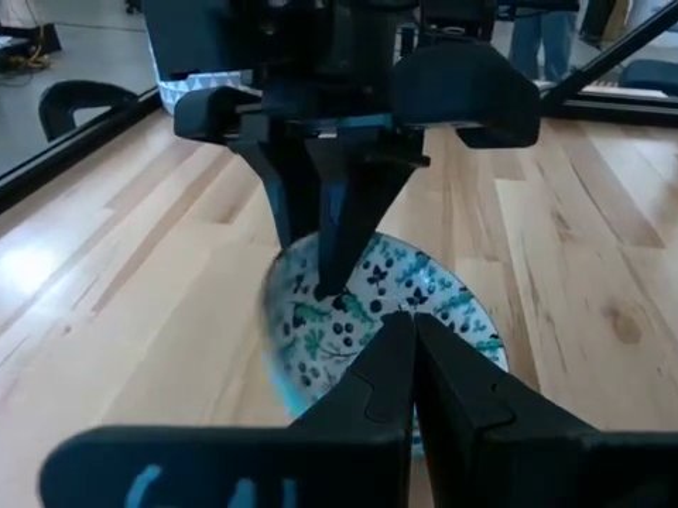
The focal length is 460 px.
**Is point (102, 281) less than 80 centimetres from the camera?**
yep

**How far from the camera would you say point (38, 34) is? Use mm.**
3822 millimetres

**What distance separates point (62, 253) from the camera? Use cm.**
35 centimetres

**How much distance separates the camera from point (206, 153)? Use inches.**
20 inches

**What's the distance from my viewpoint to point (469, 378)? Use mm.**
71 millimetres

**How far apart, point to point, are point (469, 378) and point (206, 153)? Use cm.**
47 centimetres

